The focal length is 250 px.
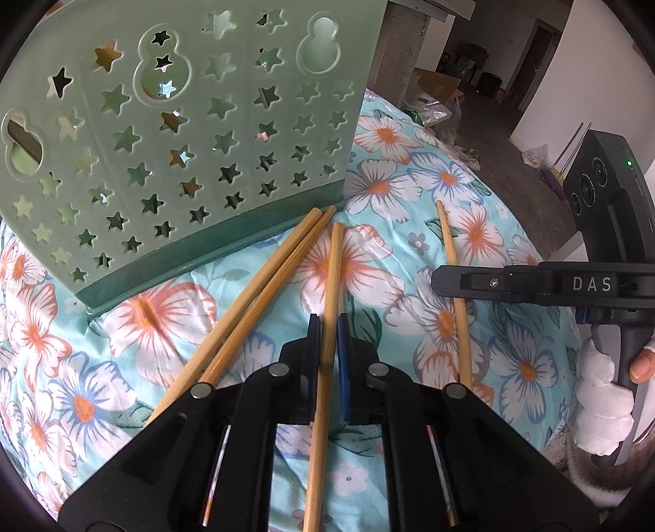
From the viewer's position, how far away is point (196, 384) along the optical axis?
2.59 inches

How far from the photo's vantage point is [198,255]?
0.120 metres

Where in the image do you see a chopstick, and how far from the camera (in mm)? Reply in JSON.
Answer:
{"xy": [333, 269], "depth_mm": 133}

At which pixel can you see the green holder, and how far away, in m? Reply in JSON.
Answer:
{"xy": [184, 135], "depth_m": 0.073}

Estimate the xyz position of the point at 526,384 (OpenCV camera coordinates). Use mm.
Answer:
(130, 82, 112)

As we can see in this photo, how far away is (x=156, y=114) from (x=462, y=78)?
4631 mm

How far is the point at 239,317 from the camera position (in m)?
0.110

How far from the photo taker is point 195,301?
0.364ft

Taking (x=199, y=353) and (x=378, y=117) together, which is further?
(x=378, y=117)

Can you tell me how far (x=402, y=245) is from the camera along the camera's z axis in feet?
0.510

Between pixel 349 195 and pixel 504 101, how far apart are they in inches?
191.19

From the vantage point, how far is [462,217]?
0.591ft

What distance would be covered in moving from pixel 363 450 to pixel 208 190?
0.137 metres

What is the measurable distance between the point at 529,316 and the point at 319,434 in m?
0.168

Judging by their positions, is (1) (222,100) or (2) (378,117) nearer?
(1) (222,100)

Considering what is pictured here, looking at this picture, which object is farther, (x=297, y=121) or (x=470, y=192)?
(x=470, y=192)

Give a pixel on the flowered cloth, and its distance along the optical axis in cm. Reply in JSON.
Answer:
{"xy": [389, 192], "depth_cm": 17.5}

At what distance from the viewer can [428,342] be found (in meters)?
0.125

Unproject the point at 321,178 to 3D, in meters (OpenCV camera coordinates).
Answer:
(-0.004, -0.047, 0.138)

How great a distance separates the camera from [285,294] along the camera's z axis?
12.6cm
